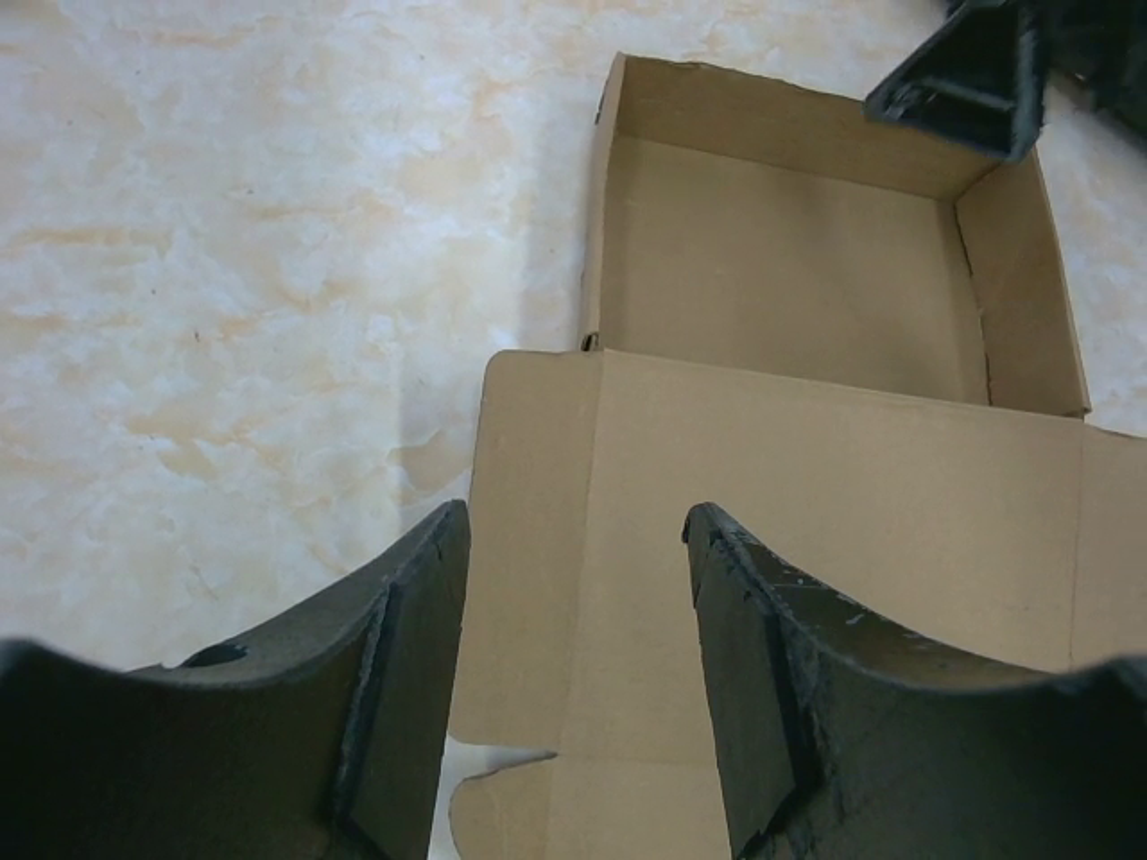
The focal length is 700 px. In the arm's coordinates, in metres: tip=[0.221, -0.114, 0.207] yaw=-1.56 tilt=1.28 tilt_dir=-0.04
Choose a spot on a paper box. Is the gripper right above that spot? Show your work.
Paper box: at (782, 233)
Spot straight below the gripper: (526, 626)
Offset right in the image ≈ 0.153 m
Offset up in the image ≈ 0.248 m
Image right, in the arm's axes = (cos(yaw), sin(yaw)) = (cos(-1.56), sin(-1.56)) = (0.011, -1.000)
Image up, in the arm's axes = (-sin(yaw), cos(yaw)) = (1.000, 0.011)
Move = offset right × image right + offset up × image up = 0.153 × (0.011, -1.000) + 0.248 × (1.000, 0.011) = (0.250, -0.150) m
New position = tip + move = (0.221, -0.114) + (0.250, -0.150) = (0.471, -0.264) m
Length of the move = √(0.250² + (-0.150)²) = 0.292 m
Lined up (within 0.02 m)? 0.292 ≥ 0.02, so no
